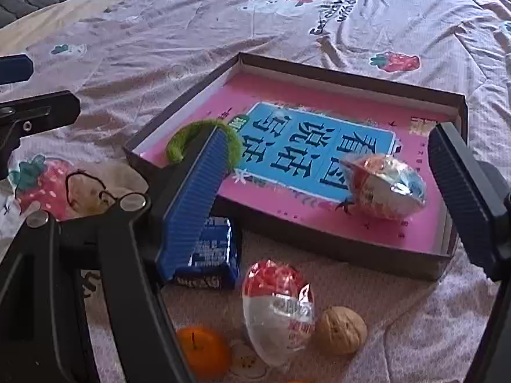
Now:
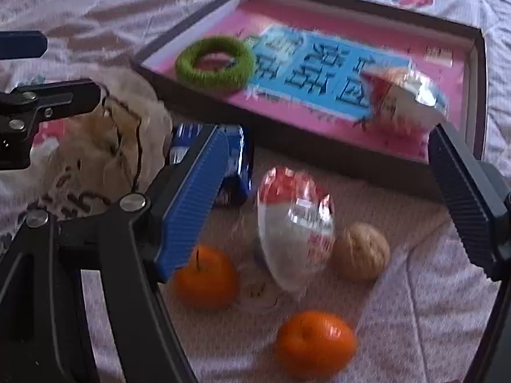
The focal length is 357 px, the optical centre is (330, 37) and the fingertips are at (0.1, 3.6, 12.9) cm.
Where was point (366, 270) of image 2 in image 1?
[343, 347]
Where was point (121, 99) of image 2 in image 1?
[117, 192]
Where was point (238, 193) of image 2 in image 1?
[227, 279]
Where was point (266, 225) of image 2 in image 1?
[250, 315]
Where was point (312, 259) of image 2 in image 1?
[293, 341]
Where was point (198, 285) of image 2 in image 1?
[196, 360]
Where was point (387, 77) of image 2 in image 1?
[365, 166]
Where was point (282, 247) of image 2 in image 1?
[265, 333]
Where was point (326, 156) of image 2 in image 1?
[309, 241]
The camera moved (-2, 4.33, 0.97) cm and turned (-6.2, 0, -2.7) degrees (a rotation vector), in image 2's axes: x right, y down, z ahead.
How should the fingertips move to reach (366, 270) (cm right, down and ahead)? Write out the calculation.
Same point in image 1: (343, 347)
Lens distortion: too large to triangulate
Estimated depth ≈ 16.6 cm
Right of the camera ≈ 2.0 cm
Down from the camera ≈ 12.9 cm
From the fingertips = (right, down, depth) - fingertips = (2.0, 12.9, 16.6) - (0.1, 3.6, 12.9) = (1.9, 9.3, 3.7) cm
If I closed now, would that point be between the fingertips? no
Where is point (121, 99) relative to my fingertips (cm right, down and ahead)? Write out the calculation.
Same point in image 1: (117, 192)
Lens distortion: too large to triangulate
Estimated depth ≈ 21.2 cm
Right of the camera ≈ -14.3 cm
Down from the camera ≈ 4.3 cm
From the fingertips = (right, down, depth) - fingertips = (-14.3, 4.3, 21.2) - (0.1, 3.6, 12.9) = (-14.4, 0.7, 8.3) cm
If I closed now, would that point be between the fingertips? no
